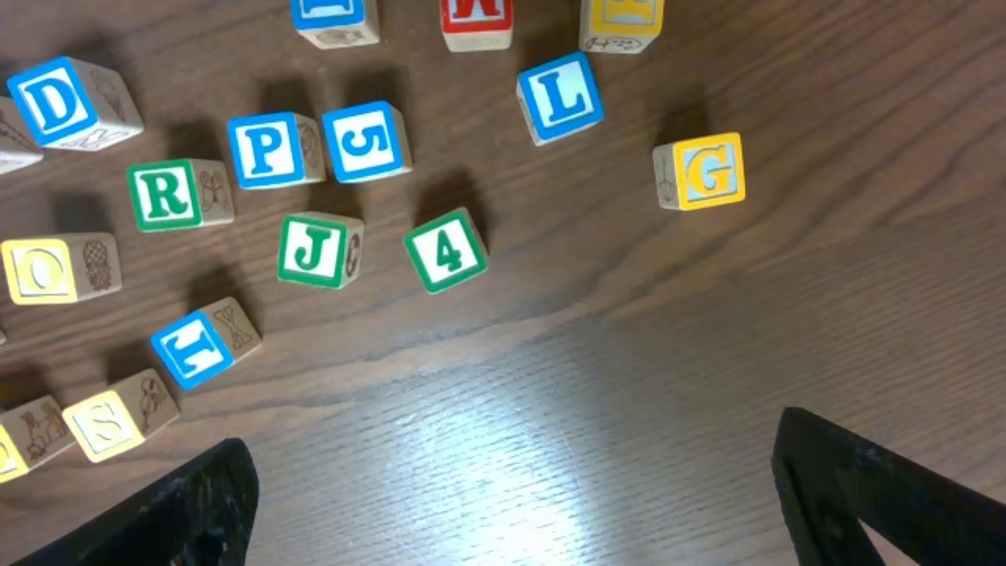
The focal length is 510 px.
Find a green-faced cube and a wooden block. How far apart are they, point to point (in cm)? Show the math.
Green-faced cube: at (179, 189), depth ≈ 22.4 cm
Wooden block: at (60, 268), depth ≈ 23.1 cm
Offset across the image ≈ 6.8 cm
Depth offset = 23.1 - 22.4 = 0.7 cm
Straight-line distance = sqrt(offset across the image^2 + depth offset^2) = sqrt(6.8^2 + 0.7^2) = 6.8 cm
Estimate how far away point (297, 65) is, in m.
0.244
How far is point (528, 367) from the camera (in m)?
0.271
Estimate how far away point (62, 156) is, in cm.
25.1
